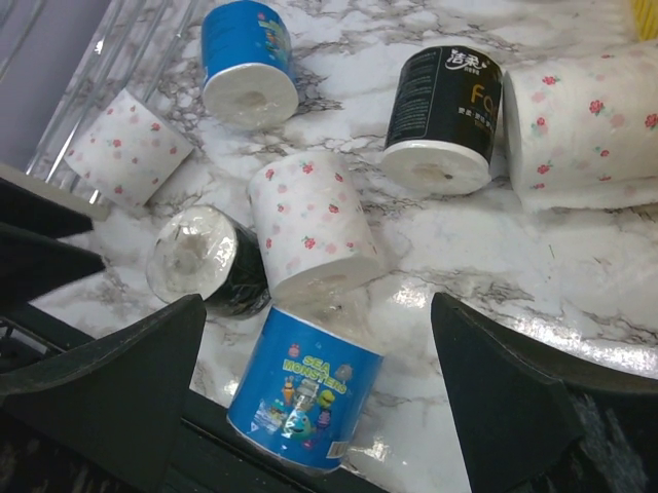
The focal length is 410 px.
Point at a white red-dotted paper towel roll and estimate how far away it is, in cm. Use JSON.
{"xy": [581, 117], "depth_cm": 29.9}
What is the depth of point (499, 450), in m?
0.09
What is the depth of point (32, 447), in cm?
6.4
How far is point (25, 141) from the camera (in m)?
0.71
